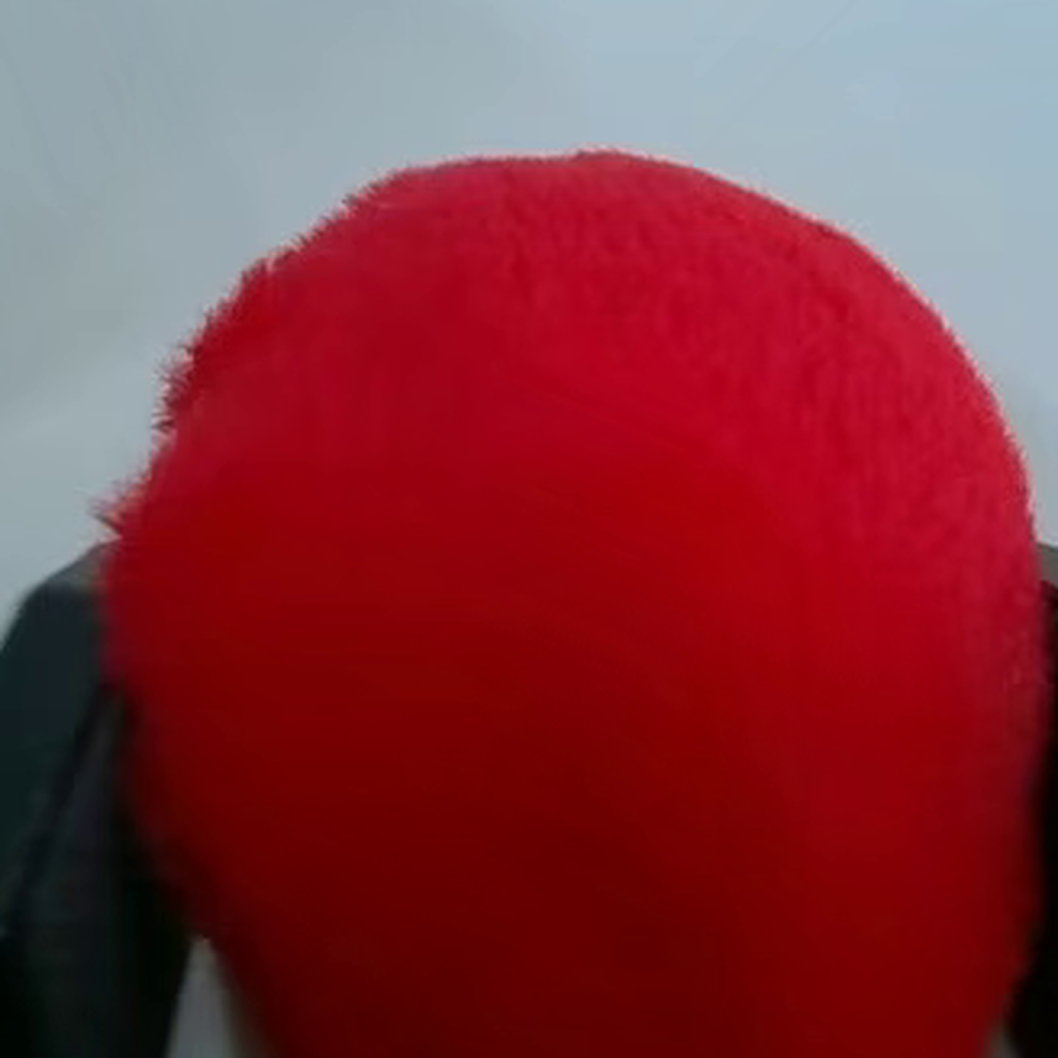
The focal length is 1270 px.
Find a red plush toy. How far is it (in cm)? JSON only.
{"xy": [575, 617], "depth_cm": 6.0}
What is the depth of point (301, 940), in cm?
6.5
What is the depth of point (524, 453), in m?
0.063
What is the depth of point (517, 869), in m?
0.060
